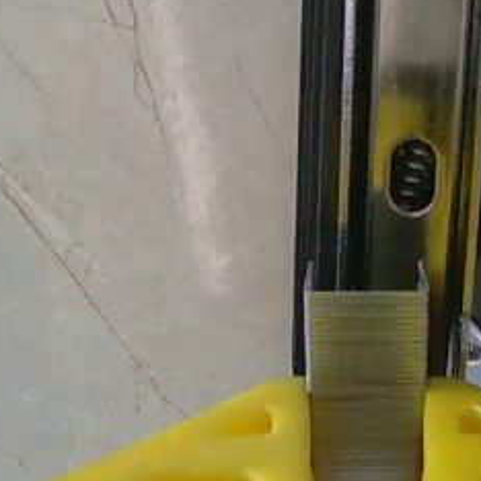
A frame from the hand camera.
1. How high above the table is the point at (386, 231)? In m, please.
0.032 m
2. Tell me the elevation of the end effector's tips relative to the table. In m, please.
0.039 m
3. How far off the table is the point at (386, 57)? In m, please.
0.032 m
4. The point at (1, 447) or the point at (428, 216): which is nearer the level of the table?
the point at (1, 447)
